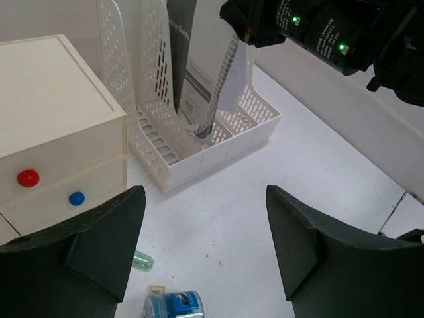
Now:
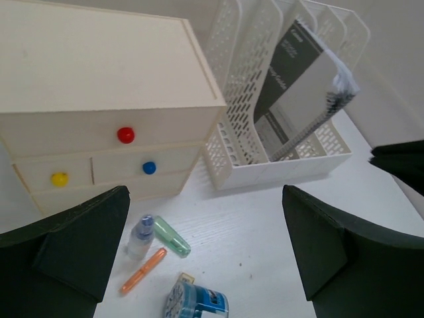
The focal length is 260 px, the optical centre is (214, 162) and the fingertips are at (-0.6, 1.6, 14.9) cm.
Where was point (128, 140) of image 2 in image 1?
[33, 183]
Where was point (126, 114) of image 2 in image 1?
[17, 157]
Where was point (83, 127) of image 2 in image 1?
out of view
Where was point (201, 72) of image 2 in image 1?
[92, 87]
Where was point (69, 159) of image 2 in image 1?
out of view
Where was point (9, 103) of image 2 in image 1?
out of view
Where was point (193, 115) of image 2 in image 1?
[96, 134]
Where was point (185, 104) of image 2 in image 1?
[81, 126]
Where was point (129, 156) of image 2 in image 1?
[47, 195]
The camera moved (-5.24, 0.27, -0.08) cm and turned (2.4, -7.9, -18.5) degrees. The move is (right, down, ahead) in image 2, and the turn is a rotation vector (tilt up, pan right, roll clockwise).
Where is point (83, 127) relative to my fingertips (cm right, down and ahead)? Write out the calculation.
In image 1: out of view, so can't triangulate
Depth by eye ≈ 26.1 cm
Right of the camera ≈ -13.3 cm
Down from the camera ≈ -3.6 cm
Offset = (right, down, depth) - fingertips = (-13.3, -3.6, 26.1) - (-0.6, 1.6, 14.9) = (-12.7, -5.2, 11.2) cm
Would closing now pinch that exact spot? no
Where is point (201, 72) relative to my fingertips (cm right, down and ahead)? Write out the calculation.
In image 1: (92, 87)
Lens distortion: small
Without the rotation = (92, 87) rotated by (-2.4, 7.9, 18.5) degrees = (160, 74)
Parallax in x = 160 - 201 = -41 px
Pixels from centre = 160 - 214 = -54 px
Depth = (focal length * move right - pixels from centre * move ahead) / parallax = (260 * (-5.24) - (-54) * (-0.08)) / (-41) = (-1362.4 - 4.32) / (-41) = -1366.72 / (-41) = 33.3 cm
Right of the camera = (x - centre x) * depth / focal length = (201 - 214) * 33.3 / 260 = -1.7 cm
Down from the camera = (y - centre y) * depth / focal length = (72 - 162) * 33.3 / 260 = -11.5 cm
Offset = (right, down, depth) - fingertips = (-1.7, -11.5, 33.3) - (-0.6, 1.6, 14.9) = (-1.1, -13.1, 18.4) cm
Would closing now pinch that exact spot? no
